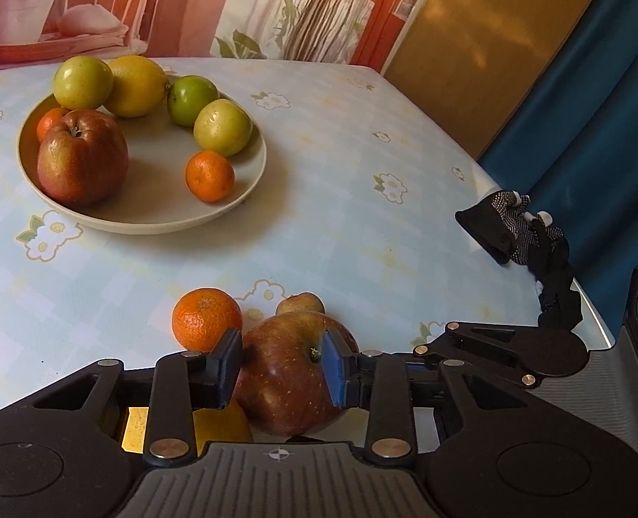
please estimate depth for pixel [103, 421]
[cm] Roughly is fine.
6 cm
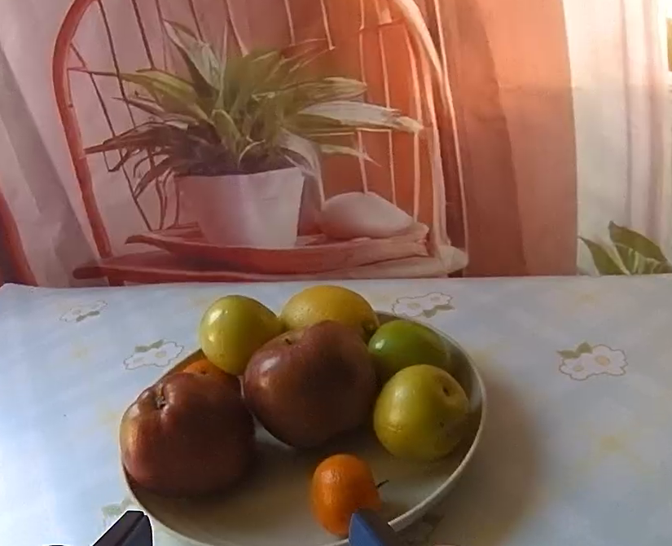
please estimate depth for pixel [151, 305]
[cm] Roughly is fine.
51 cm
